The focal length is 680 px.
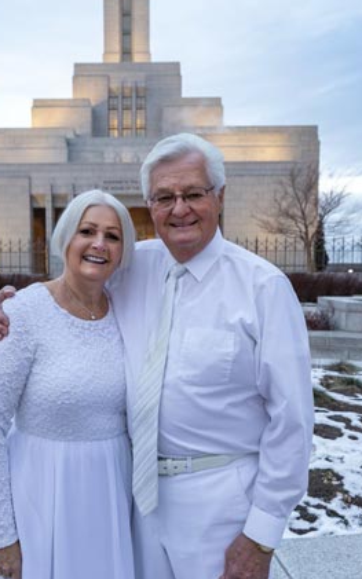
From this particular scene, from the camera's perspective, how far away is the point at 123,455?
210 cm

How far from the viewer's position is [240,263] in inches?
81.5

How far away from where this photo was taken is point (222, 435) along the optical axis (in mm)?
1985

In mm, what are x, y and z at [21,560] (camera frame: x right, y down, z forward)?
(-488, 828, 1974)

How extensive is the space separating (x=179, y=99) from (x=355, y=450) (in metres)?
46.6

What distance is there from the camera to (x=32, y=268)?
38492 mm

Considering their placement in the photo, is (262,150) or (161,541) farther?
(262,150)

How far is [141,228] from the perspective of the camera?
1673 inches

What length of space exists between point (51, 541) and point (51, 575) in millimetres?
108

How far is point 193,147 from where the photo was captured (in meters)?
2.07

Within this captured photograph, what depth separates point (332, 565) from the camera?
9.13 ft

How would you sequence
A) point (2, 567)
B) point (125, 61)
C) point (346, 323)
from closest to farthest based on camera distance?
point (2, 567)
point (346, 323)
point (125, 61)

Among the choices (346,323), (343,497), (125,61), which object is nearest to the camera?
(343,497)

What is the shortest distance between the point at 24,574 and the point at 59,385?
1.96ft

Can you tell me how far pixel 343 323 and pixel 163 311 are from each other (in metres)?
10.6

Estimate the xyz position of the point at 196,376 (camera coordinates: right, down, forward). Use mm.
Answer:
(44, 252, 1969)

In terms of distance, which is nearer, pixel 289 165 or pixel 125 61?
pixel 289 165

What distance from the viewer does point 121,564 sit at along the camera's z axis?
2.03 m

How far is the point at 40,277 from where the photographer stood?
24.9m

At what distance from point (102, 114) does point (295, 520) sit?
162 feet

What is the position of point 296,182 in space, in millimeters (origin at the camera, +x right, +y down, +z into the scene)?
(6030, -5535, 37704)

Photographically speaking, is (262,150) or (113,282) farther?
(262,150)

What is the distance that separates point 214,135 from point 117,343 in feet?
143
